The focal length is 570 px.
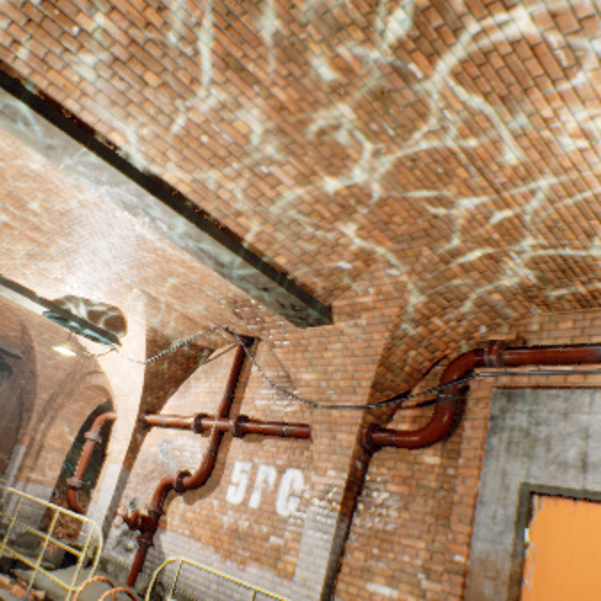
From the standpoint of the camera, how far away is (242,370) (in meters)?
9.45

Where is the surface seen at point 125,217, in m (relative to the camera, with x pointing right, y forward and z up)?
(-2.04, 6.36, 0.95)

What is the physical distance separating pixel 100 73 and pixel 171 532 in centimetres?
701

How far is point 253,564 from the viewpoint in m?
7.41

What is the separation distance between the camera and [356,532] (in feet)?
22.1

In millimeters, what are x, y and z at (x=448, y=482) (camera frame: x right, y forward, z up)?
(1520, 6380, -1962)

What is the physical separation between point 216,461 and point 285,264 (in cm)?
404

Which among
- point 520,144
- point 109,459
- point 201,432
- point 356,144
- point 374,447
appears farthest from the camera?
point 109,459

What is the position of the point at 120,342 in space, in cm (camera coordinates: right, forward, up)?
(-343, 1027, -79)

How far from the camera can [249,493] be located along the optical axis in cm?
805

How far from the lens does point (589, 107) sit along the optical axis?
13.3 feet

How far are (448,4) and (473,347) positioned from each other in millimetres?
4229

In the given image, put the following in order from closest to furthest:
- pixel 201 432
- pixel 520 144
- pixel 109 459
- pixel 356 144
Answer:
1. pixel 520 144
2. pixel 356 144
3. pixel 201 432
4. pixel 109 459

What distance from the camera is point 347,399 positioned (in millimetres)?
7143

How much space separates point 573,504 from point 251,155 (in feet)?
13.8

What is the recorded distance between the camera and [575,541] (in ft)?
17.7

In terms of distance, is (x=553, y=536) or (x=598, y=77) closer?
(x=598, y=77)

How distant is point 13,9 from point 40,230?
4.18 m

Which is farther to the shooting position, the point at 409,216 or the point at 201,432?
the point at 201,432

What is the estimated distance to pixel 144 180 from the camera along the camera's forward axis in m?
5.21

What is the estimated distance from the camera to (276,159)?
5035 mm

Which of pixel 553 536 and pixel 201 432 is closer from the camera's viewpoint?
pixel 553 536

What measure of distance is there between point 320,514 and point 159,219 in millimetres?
3989
